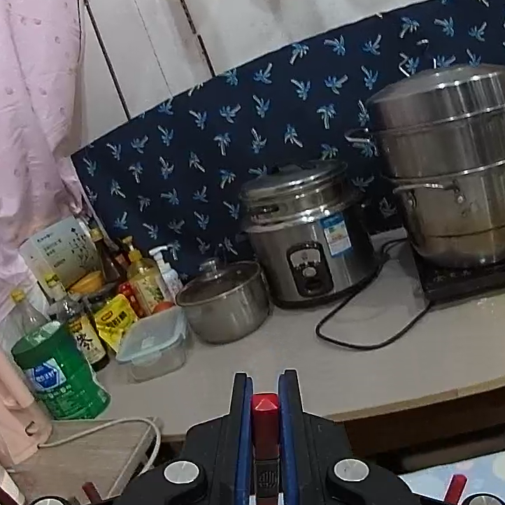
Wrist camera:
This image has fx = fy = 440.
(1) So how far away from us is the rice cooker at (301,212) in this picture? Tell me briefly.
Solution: I'd estimate 0.801 m.
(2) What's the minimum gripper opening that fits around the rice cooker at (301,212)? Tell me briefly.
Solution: Roughly 0.225 m.
